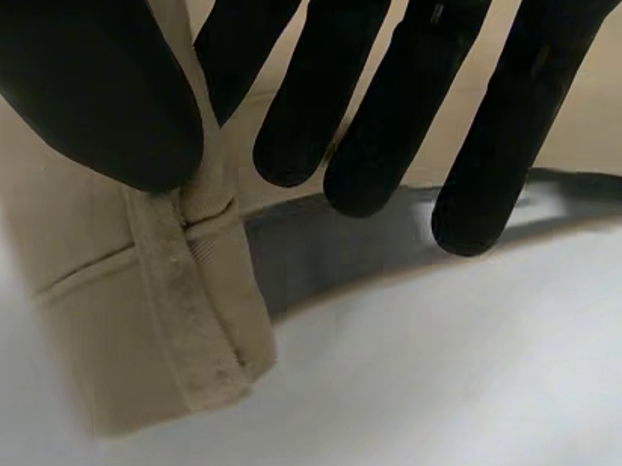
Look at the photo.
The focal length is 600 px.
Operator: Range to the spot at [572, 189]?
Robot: about 0.296 m
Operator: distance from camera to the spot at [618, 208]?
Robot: about 0.302 m
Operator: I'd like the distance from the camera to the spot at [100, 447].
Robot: about 0.218 m
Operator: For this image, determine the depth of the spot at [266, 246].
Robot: about 0.249 m
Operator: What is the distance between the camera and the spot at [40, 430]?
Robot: about 0.214 m
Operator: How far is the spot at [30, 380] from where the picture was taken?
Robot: about 0.216 m
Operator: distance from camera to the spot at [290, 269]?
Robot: about 0.250 m
